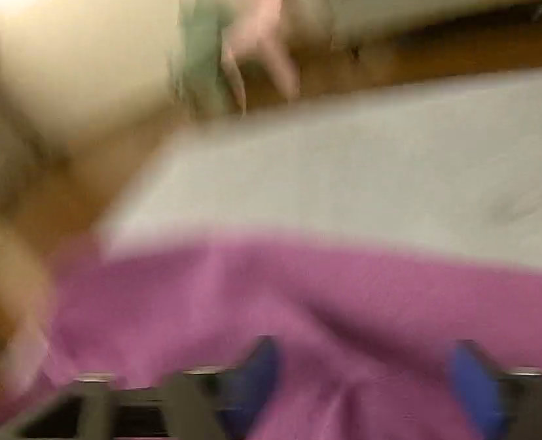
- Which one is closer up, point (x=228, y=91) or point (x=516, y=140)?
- When point (x=228, y=91) and point (x=516, y=140) are compared by distance to the camera, the closer is point (x=516, y=140).
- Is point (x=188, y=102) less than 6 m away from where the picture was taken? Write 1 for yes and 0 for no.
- 1
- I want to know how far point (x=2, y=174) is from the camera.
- The distance from the camera to point (x=2, y=174) is 4.20 m.
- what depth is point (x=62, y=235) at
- Point (x=62, y=235) lies at roughly 2.14 m from the camera.
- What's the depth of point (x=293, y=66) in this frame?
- Point (x=293, y=66) appears at a camera distance of 2.17 m.
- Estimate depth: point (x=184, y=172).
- The distance between the camera and point (x=184, y=172) comes out to 0.59 m.
